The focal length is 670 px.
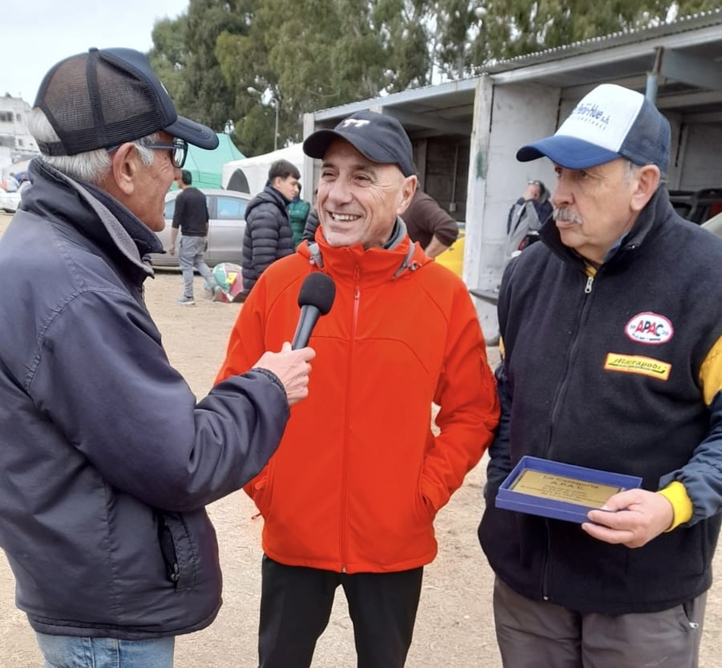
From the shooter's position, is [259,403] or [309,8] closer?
[259,403]

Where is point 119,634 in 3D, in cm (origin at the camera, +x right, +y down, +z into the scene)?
(-54, 67, 148)

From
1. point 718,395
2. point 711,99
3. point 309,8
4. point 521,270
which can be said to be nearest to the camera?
point 718,395

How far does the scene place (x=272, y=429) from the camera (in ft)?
4.92

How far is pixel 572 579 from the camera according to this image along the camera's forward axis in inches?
70.6

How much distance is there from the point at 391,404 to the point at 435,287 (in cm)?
40

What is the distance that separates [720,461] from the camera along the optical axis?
5.08 feet

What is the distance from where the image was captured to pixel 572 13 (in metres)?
19.9

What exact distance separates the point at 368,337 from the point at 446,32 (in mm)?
27061

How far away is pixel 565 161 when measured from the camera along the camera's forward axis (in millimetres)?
1712

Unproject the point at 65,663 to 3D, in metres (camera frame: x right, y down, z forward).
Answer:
(-0.67, 0.75, 1.53)

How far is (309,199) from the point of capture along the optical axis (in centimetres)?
1079

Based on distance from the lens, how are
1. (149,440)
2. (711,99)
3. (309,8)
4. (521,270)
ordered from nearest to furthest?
(149,440)
(521,270)
(711,99)
(309,8)

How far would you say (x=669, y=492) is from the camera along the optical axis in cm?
153

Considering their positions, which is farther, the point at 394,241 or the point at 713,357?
the point at 394,241

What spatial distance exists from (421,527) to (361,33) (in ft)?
93.0

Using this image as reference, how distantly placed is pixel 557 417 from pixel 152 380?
106 centimetres

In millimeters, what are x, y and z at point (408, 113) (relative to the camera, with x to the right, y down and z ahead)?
(699, -3212, 9742)

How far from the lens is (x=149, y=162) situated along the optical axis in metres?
1.53

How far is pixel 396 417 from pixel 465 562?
1.89 meters

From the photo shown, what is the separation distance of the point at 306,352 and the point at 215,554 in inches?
21.0

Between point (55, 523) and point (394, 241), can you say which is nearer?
point (55, 523)

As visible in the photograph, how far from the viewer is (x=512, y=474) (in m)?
1.71
